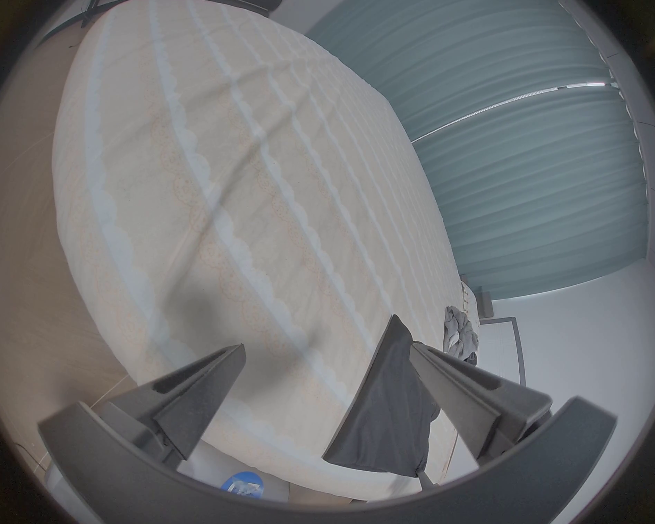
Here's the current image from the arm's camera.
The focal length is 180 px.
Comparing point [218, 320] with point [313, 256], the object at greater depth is point [313, 256].
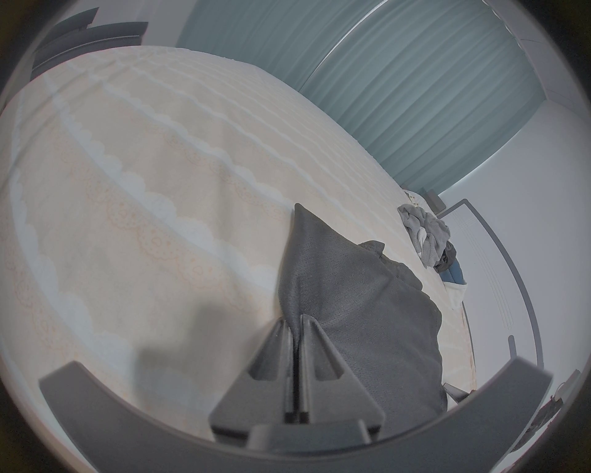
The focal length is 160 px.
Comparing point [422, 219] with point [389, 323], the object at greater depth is point [422, 219].
